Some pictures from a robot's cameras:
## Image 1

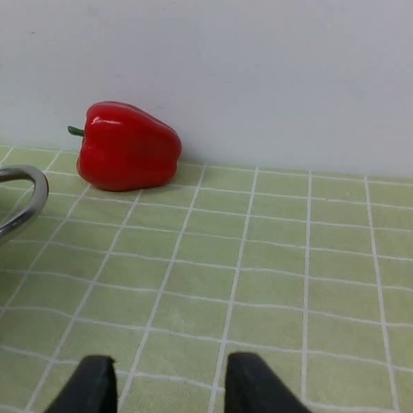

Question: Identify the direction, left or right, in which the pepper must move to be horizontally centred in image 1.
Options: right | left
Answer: right

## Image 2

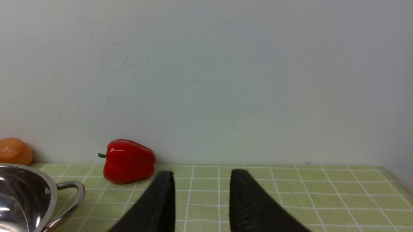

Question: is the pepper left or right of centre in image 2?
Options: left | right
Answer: left

